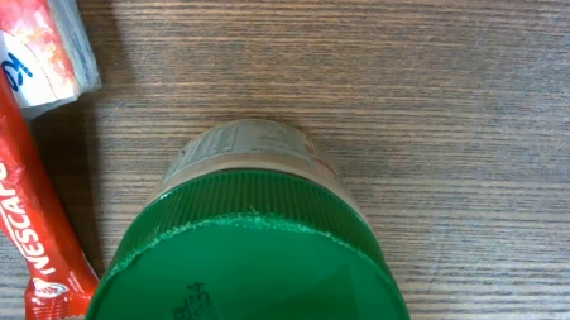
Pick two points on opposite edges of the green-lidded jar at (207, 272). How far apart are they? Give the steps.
Actual size ≈ 5.1 cm
Endpoints: (108, 272), (389, 272)
Size in pixels = 389 - 108 = 281 px
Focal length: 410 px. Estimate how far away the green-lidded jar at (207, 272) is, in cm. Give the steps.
Distance = focal length × actual size / size in pixels = 410 × 5.1 / 281 = 7.4 cm
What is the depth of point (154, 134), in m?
0.149
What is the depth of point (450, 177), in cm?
15.5
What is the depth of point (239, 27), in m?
0.135
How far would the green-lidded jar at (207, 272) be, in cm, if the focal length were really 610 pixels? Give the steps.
Distance = focal length × actual size / size in pixels = 610 × 5.1 / 281 = 11.1 cm
